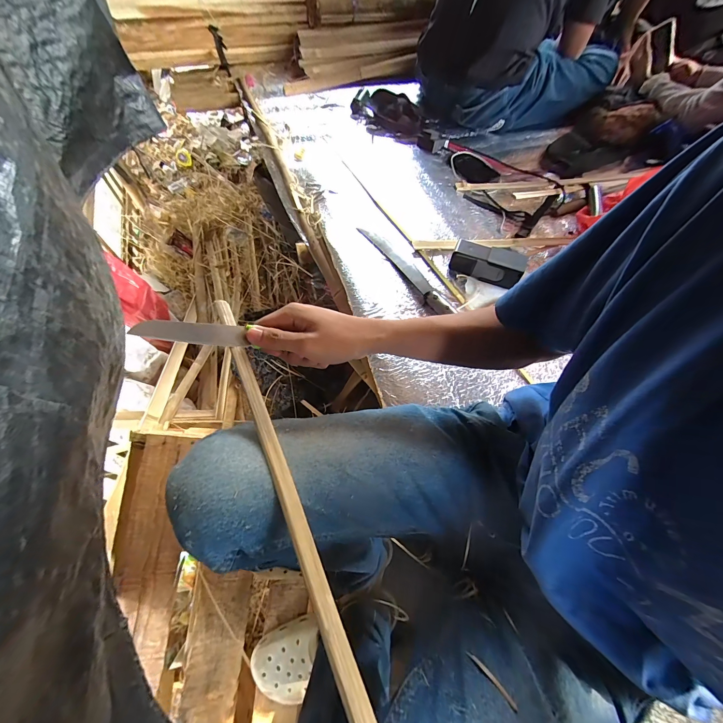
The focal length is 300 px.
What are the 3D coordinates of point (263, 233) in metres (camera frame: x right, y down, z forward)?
(-0.438, -0.571, 1.356)

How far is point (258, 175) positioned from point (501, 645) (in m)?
1.53

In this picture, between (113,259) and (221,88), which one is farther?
(221,88)

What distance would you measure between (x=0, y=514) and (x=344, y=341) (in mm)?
296

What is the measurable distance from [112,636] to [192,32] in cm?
178.2

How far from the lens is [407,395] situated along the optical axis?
0.56 meters

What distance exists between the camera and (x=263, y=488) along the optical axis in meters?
0.24

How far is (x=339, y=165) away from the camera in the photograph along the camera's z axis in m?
0.88

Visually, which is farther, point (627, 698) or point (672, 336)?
point (627, 698)

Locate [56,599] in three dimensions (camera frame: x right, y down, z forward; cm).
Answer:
(-28.1, 21.9, 28.1)

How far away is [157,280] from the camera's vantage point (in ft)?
3.83

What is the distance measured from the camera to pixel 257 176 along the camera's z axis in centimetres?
127.1

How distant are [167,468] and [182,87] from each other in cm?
141.8

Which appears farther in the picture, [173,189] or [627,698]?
[173,189]

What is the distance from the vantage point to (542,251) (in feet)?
2.50

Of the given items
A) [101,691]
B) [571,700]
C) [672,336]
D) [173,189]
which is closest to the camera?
[672,336]

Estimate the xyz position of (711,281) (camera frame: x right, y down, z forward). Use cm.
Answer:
(18.5, -4.3, 16.1)

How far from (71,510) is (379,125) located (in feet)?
4.18

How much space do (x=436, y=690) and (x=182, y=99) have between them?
66.51 inches

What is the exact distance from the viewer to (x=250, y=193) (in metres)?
1.50

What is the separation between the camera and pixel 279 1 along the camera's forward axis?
1161 millimetres

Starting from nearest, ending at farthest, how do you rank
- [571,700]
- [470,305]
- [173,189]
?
1. [571,700]
2. [470,305]
3. [173,189]

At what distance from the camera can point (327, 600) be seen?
0.701 ft
